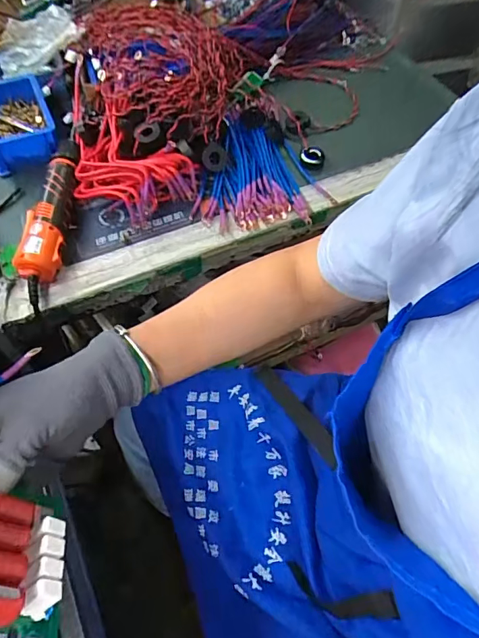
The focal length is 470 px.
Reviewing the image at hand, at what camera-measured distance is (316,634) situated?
46.9 cm

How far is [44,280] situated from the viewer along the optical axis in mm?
545

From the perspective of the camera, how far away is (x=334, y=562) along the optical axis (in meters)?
0.47

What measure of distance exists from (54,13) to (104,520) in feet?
2.99

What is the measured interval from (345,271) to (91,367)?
0.657ft

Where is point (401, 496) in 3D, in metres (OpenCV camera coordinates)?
(0.102, 0.113, 0.295)

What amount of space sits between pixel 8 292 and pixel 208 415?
28.7cm

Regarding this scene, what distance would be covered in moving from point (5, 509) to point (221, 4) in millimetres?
852

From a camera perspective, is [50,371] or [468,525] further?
[50,371]

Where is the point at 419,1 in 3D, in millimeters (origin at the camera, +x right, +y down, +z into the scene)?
(606, -1069, 1569)

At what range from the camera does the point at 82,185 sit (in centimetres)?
58.8

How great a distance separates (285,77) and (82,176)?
0.42m

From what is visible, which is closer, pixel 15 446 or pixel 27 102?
pixel 15 446

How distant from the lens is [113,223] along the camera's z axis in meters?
0.61

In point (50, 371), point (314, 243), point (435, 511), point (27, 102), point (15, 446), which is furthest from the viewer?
point (27, 102)

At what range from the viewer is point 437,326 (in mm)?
262

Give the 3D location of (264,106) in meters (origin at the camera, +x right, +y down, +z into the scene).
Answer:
(0.037, -0.324, 0.708)

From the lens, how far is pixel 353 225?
339 mm

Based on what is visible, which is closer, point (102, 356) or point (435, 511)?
point (435, 511)

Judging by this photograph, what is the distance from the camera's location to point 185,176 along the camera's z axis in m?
0.62

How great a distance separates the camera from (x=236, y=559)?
1.758 ft

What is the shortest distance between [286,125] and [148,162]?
247mm

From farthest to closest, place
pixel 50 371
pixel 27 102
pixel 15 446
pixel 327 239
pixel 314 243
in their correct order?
1. pixel 27 102
2. pixel 314 243
3. pixel 327 239
4. pixel 50 371
5. pixel 15 446
